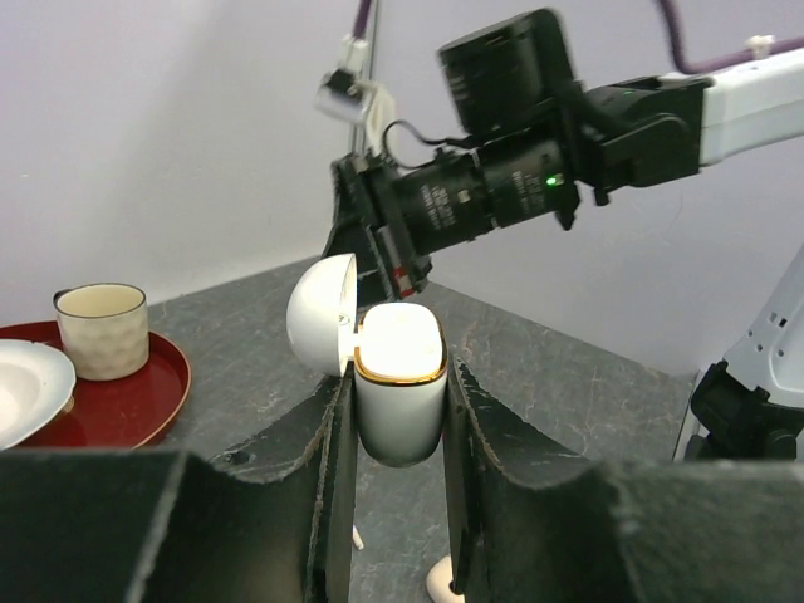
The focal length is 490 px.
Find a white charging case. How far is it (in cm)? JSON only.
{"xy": [397, 346], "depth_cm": 12.6}
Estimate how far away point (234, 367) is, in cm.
62.0
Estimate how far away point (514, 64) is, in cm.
27.4
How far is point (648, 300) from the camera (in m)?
0.782
